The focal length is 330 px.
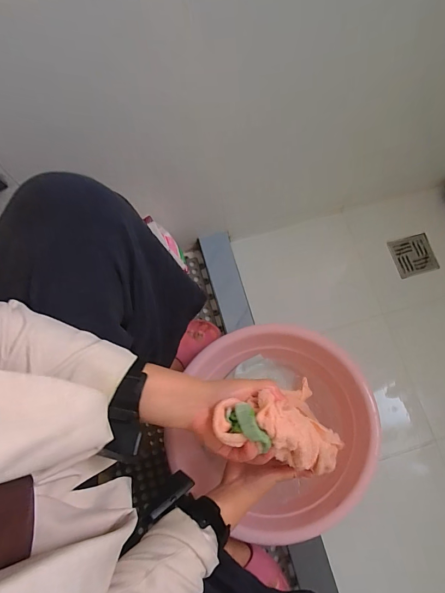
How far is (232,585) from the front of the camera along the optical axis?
37.2 centimetres

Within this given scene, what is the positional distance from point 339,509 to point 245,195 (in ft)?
2.07

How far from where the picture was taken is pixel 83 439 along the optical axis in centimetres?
26.1

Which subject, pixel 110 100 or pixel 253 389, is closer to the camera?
pixel 253 389

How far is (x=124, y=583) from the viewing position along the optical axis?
0.928 ft

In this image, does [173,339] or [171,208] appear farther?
[171,208]

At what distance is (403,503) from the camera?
1.923ft

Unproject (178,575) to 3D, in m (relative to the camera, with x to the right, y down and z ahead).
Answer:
(-0.044, 0.291, 0.300)

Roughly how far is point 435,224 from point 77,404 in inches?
36.13

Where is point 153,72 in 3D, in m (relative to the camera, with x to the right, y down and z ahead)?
(-0.078, -0.271, 0.512)

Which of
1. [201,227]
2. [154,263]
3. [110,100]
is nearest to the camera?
[154,263]

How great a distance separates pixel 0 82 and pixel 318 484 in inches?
28.41

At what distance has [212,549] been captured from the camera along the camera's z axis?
0.34 m

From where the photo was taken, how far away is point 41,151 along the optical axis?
0.57 meters

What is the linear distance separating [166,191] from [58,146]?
0.18 meters

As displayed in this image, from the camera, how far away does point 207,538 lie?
1.131 ft

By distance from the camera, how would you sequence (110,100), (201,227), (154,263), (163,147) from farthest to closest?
(201,227) → (163,147) → (110,100) → (154,263)

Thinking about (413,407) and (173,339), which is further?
(413,407)

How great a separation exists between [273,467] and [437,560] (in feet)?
1.52

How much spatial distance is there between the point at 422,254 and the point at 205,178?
1.847 feet

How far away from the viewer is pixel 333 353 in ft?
1.81

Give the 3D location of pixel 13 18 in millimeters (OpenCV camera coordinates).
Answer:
(-199, -263, 431)

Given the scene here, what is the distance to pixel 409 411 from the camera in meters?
0.69
